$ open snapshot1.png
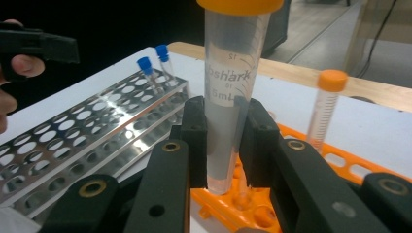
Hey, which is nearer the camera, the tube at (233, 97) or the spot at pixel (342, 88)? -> tube at (233, 97)
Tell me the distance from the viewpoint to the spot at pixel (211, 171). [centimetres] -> 10.1
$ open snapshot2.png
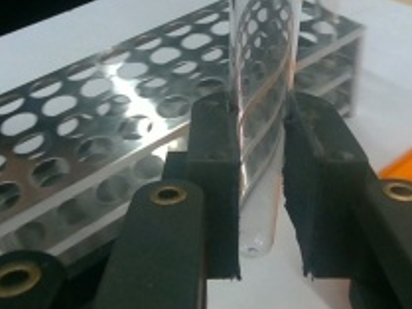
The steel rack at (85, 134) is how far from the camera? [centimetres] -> 22.2
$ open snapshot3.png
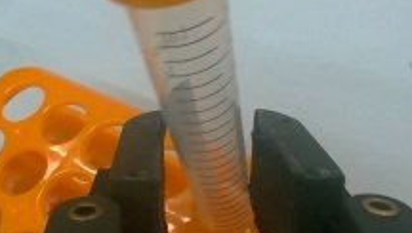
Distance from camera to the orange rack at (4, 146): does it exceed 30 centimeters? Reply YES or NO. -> NO
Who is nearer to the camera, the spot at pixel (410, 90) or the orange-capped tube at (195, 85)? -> orange-capped tube at (195, 85)
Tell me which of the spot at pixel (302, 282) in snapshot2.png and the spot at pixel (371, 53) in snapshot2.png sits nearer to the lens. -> spot at pixel (302, 282) in snapshot2.png
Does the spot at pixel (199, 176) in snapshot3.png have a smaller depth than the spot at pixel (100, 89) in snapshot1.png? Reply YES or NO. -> YES
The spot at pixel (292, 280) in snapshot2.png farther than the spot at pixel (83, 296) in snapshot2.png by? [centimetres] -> 16.1
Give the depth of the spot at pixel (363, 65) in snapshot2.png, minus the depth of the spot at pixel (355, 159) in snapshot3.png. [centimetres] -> 17.5
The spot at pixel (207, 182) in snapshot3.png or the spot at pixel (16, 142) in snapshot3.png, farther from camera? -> spot at pixel (16, 142) in snapshot3.png
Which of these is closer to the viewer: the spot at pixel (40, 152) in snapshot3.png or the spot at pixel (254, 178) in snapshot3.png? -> spot at pixel (254, 178) in snapshot3.png
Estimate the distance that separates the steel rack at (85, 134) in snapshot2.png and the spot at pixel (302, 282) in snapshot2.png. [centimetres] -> 13.7
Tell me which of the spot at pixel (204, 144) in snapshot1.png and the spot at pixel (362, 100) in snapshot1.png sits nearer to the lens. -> spot at pixel (204, 144) in snapshot1.png
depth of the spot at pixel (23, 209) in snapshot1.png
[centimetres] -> 21.4
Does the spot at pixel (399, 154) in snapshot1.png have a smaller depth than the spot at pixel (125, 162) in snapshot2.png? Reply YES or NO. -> NO
